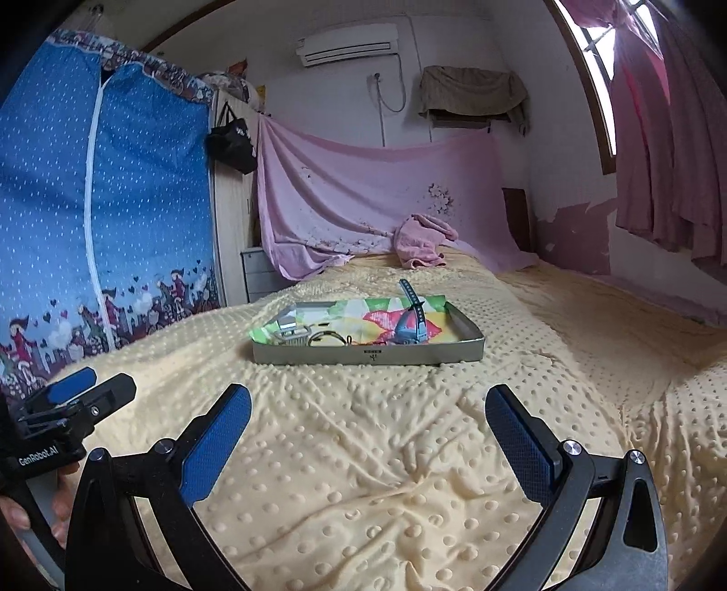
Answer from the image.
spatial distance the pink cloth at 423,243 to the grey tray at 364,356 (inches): 43
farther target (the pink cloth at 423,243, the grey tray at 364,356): pink cloth
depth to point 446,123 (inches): 64
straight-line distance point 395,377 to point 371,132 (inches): 75
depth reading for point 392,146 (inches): 68
